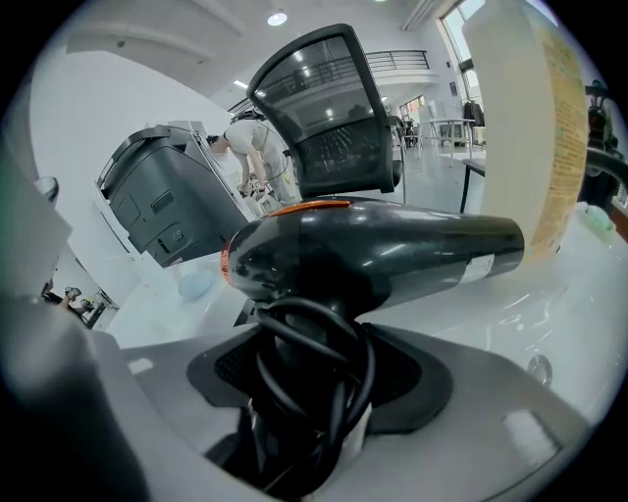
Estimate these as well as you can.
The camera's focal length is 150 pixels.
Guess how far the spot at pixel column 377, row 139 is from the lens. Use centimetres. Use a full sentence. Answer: The depth of the spot at pixel column 377, row 139 is 45.8 centimetres.
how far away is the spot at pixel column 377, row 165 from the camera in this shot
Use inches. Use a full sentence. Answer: The spot at pixel column 377, row 165 appears at a camera distance of 20.0 inches.
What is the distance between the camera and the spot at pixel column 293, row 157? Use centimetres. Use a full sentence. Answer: From the lens, the spot at pixel column 293, row 157 is about 67.8 centimetres away.
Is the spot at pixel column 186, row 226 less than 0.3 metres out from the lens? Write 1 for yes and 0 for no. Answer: 0
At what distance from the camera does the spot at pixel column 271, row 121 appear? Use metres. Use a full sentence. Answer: The estimated depth of the spot at pixel column 271, row 121 from the camera is 0.528 metres.
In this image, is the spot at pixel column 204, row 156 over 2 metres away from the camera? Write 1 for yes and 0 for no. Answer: 0
